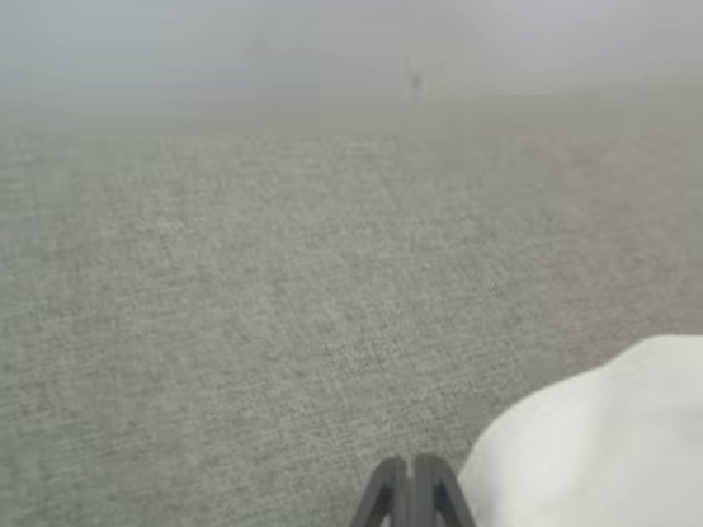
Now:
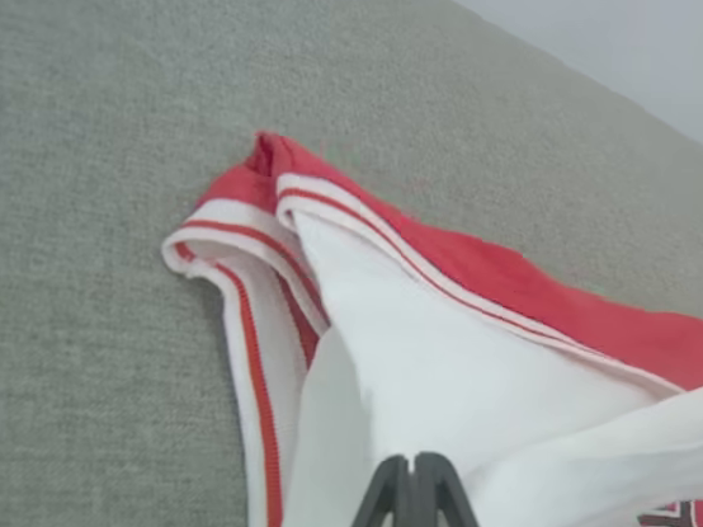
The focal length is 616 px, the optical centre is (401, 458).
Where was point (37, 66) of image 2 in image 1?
out of view
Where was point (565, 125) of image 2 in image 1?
out of view
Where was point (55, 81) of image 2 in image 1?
out of view
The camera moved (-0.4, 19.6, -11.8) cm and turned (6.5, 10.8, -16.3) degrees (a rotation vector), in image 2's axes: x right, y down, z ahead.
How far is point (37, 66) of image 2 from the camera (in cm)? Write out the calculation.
Same point in image 1: out of view, so can't triangulate
Depth: about 16.0 cm
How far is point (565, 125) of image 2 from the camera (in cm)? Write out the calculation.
Same point in image 1: out of view, so can't triangulate
Depth: about 34.0 cm
